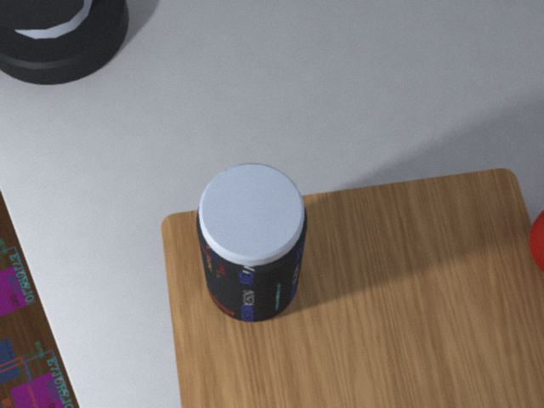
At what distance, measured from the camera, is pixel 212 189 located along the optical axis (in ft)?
1.77

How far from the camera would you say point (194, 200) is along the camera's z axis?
0.70 m

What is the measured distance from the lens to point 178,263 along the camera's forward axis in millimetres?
679

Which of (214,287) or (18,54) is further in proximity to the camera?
(18,54)

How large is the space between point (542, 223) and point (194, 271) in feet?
0.94

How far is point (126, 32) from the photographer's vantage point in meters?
0.76

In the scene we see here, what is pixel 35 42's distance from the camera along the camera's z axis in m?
0.72

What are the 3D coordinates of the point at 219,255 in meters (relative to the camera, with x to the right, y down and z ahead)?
(-0.035, 0.034, 0.536)

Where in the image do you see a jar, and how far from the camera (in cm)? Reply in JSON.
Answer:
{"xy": [252, 240], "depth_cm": 52.7}

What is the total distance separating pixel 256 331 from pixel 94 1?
0.34 meters

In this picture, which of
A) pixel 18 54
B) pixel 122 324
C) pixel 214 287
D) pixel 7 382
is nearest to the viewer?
pixel 214 287

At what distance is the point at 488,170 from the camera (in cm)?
71.9

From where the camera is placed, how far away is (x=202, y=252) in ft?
1.85

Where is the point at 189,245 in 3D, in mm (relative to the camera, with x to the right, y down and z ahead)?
(-70, 35, 686)

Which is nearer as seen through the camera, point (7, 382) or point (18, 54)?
point (18, 54)

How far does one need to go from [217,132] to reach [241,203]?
206 millimetres

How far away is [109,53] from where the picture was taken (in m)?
0.74

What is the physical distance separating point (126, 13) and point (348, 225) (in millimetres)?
289
